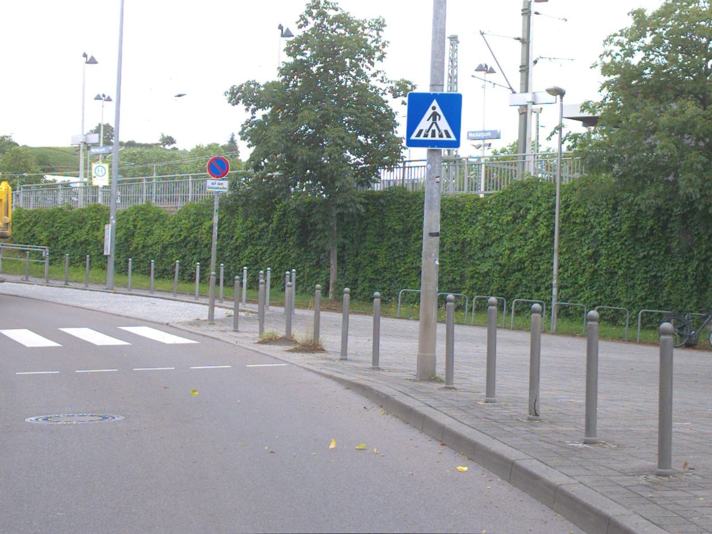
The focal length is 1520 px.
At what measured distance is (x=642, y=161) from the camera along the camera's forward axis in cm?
3613

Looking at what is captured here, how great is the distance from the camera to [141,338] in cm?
2363

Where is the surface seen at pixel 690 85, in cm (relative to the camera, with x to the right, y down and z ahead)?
(787, -424, 3588)

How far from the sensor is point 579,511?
27.7 feet

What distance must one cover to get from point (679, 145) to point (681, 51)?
2909 millimetres

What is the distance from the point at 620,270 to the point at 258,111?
452 inches

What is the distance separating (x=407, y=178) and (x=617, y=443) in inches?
1411

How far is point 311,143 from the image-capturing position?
44.5 meters

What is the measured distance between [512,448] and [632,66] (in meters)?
27.1

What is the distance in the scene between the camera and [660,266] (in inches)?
1571

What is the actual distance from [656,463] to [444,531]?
7.02 ft

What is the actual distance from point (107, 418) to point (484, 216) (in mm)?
30792

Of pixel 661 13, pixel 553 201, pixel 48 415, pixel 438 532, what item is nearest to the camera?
pixel 438 532

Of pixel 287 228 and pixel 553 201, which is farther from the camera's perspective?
pixel 287 228

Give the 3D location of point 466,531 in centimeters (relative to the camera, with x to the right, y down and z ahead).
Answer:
(60, 143, 832)

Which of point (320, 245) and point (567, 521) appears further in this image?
point (320, 245)

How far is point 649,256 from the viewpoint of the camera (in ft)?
131

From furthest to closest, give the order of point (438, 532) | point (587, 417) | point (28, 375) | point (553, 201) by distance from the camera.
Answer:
point (553, 201), point (28, 375), point (587, 417), point (438, 532)

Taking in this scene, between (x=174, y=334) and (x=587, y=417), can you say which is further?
(x=174, y=334)

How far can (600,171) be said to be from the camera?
3615 centimetres

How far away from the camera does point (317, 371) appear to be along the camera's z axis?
711 inches

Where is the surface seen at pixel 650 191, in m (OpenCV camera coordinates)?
(7.29, -1.86, 37.72)

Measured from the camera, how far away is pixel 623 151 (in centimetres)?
3625
